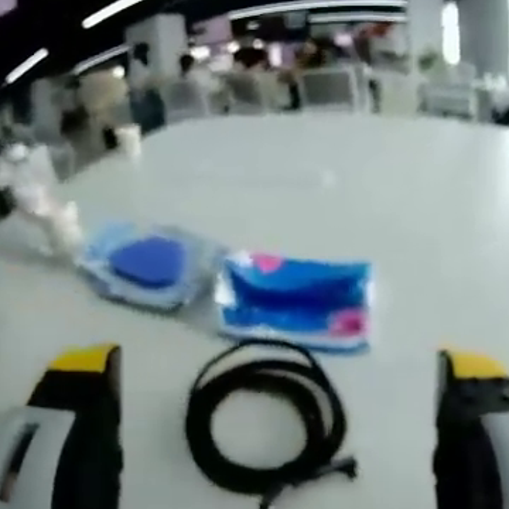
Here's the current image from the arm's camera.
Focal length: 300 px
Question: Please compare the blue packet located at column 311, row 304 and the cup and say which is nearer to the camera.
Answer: The blue packet.

